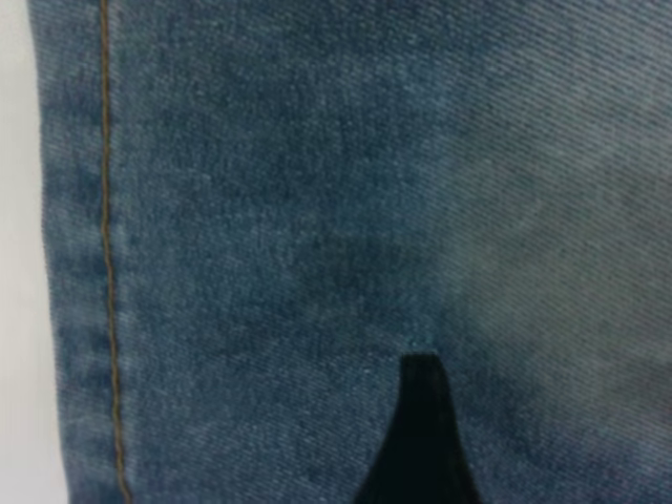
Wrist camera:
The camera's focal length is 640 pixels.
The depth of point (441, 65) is thirteen centimetres.
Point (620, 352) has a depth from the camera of thirteen centimetres.
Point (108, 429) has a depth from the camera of fifteen centimetres.
